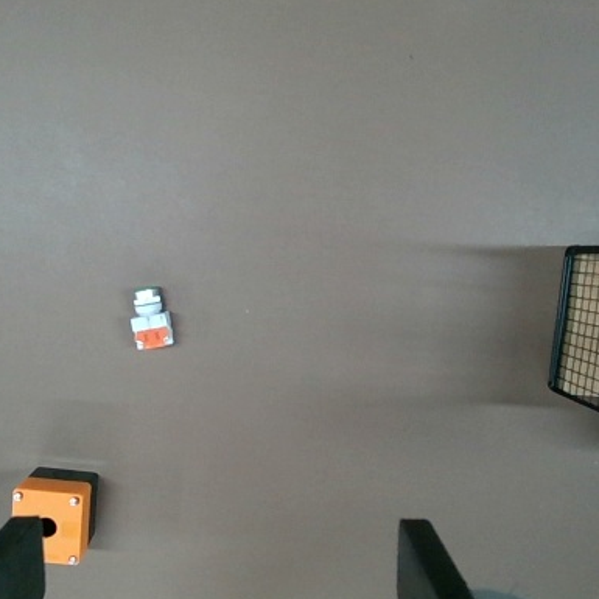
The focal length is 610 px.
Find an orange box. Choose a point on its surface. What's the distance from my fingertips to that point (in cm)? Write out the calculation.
Where the fingertips would meet: pixel (220, 553), depth ≈ 16.4 cm
Orange box: pixel (55, 514), depth ≈ 61.1 cm
Forward = object depth − fingertip depth = 61.1 − 16.4 = 44.7 cm
Right of the fingertips ≈ -19.6 cm
Down from the fingertips ≈ 13.0 cm
Total distance = √(forward² + right² + down²) = √(44.7² + (-19.6)² + 13.0²) = 50.5 cm
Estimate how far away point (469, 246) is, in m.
0.642
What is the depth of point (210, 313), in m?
0.648
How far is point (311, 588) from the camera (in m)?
0.689
